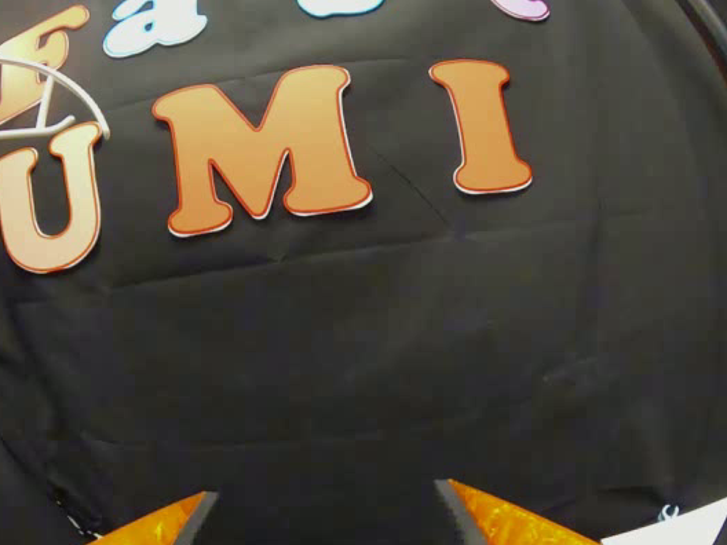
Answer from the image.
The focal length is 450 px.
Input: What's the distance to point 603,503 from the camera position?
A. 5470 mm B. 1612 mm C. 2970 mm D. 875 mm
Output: D. 875 mm
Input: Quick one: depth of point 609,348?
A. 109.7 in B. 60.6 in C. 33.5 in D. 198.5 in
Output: C. 33.5 in
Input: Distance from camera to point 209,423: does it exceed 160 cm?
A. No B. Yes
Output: A. No
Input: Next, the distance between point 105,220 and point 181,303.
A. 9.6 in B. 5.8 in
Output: A. 9.6 in
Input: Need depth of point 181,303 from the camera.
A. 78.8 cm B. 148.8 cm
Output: A. 78.8 cm
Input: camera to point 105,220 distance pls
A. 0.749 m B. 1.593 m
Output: A. 0.749 m
